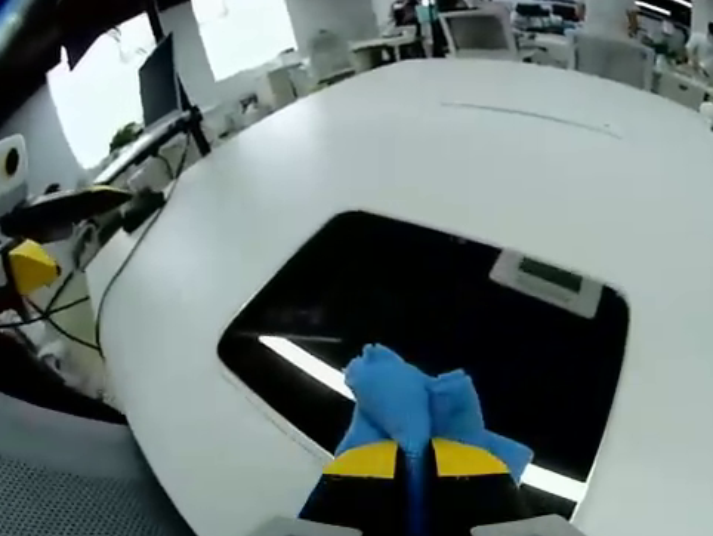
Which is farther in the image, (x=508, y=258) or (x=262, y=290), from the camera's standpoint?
(x=262, y=290)

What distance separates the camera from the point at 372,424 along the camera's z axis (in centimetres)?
11.5

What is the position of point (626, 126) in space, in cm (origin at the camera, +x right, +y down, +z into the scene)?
(40.9, -24.7, 31.8)

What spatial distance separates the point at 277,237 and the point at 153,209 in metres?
0.37

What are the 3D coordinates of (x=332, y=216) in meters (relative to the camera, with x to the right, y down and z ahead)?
(-0.021, -0.043, 0.263)

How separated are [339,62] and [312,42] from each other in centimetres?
46.0

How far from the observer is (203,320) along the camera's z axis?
0.737 feet

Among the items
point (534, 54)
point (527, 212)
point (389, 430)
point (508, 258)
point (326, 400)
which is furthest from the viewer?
point (534, 54)

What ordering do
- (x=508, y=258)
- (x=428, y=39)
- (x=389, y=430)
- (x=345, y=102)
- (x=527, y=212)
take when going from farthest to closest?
1. (x=428, y=39)
2. (x=345, y=102)
3. (x=527, y=212)
4. (x=508, y=258)
5. (x=389, y=430)

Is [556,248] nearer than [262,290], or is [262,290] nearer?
[556,248]

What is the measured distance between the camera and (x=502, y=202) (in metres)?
0.23

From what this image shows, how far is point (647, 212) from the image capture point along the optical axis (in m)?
0.18

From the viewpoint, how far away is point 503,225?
210mm

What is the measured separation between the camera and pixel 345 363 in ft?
0.52

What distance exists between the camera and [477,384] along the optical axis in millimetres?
130

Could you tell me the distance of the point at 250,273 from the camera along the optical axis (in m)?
0.25

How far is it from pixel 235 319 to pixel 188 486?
11.8 cm

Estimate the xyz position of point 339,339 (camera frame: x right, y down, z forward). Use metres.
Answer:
(-0.010, 0.040, 0.171)

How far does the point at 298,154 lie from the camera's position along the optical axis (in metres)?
0.42

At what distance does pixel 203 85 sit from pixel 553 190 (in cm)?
514.8

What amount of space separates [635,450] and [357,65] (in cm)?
379.1

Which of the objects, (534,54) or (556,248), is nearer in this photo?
(556,248)

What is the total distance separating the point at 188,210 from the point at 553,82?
78.9 centimetres
